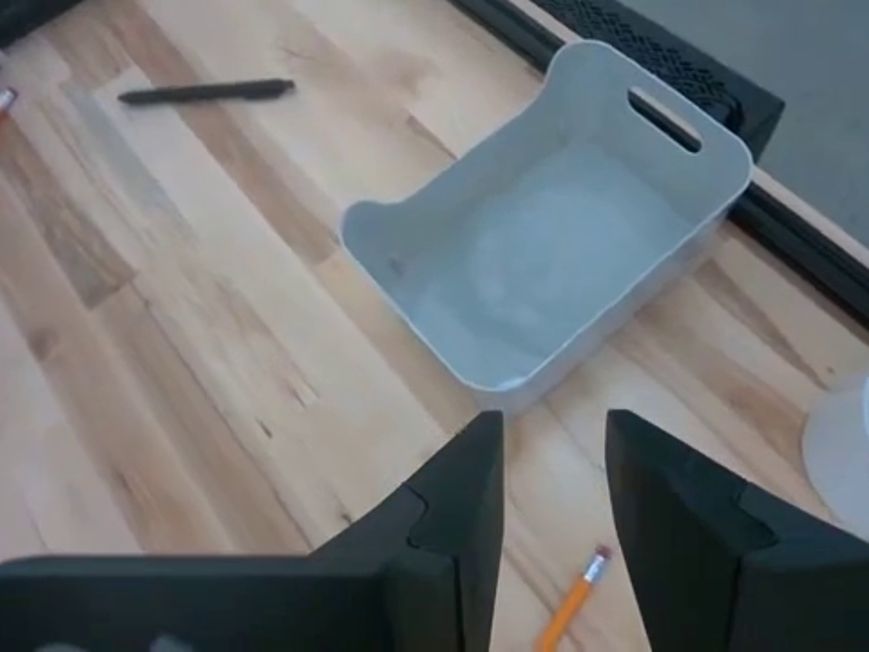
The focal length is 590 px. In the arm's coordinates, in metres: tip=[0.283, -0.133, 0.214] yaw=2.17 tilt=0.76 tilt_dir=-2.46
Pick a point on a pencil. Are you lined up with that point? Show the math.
Pencil: pixel (582, 587)
Going straight down, the gripper lands at: (547, 525)
Offset right in the picture ≈ 0.017 m
Offset up in the picture ≈ -0.031 m
Picture right, in the arm's axes = (cos(yaw), sin(yaw)) = (cos(2.17), sin(2.17)) = (-0.564, 0.826)
Picture up, in the arm's axes = (-sin(yaw), cos(yaw)) = (-0.826, -0.564)
Move = offset right × picture right + offset up × picture up = 0.017 × (-0.564, 0.826) + (-0.031) × (-0.826, -0.564) = (0.016, 0.032) m
Target = tip + move = (0.283, -0.133) + (0.016, 0.032) = (0.299, -0.101) m
Distance to move = √(0.016² + 0.032²) = 0.036 m
Lined up (within 0.02 m)? 0.036 ≥ 0.02, so no
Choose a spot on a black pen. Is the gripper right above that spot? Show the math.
Black pen: pixel (265, 89)
Going straight down, the gripper lands at: (547, 525)
Offset right in the picture ≈ -0.210 m
Offset up in the picture ≈ 0.324 m
Picture right, in the arm's axes = (cos(yaw), sin(yaw)) = (cos(2.17), sin(2.17)) = (-0.564, 0.826)
Picture up, in the arm's axes = (-sin(yaw), cos(yaw)) = (-0.826, -0.564)
Move = offset right × picture right + offset up × picture up = -0.210 × (-0.564, 0.826) + 0.324 × (-0.826, -0.564) = (-0.149, -0.356) m
Target = tip + move = (0.283, -0.133) + (-0.149, -0.356) = (0.134, -0.489) m
Distance to move = √((-0.149)² + (-0.356)²) = 0.386 m
Lined up (within 0.02 m)? 0.386 ≥ 0.02, so no
